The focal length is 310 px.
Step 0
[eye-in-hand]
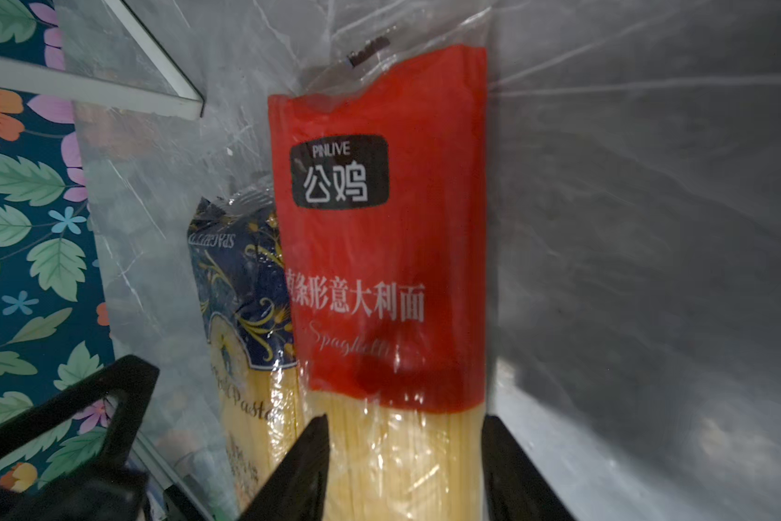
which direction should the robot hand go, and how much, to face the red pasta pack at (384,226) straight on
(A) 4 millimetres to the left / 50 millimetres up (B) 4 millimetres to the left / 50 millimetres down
A

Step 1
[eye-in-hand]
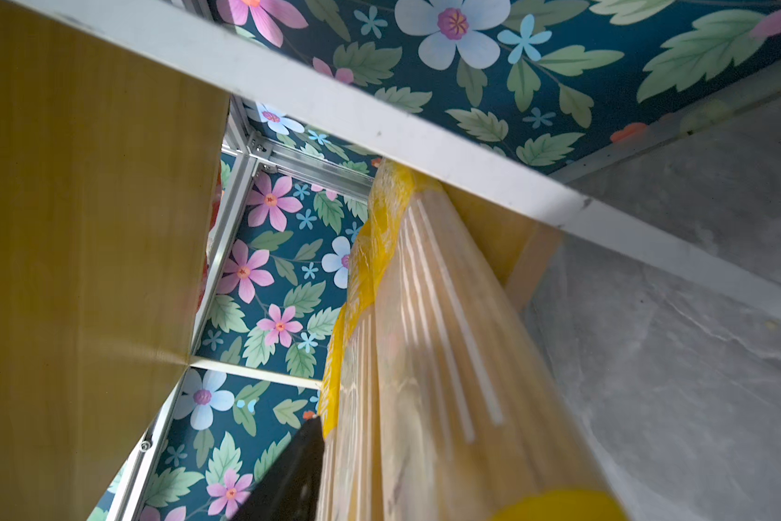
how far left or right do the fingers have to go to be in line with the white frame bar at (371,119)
7 millimetres to the left

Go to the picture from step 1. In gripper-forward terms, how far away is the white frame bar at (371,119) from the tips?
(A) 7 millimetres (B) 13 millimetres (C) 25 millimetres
C

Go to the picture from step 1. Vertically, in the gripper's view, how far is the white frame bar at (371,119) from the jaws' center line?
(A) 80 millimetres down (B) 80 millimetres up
B

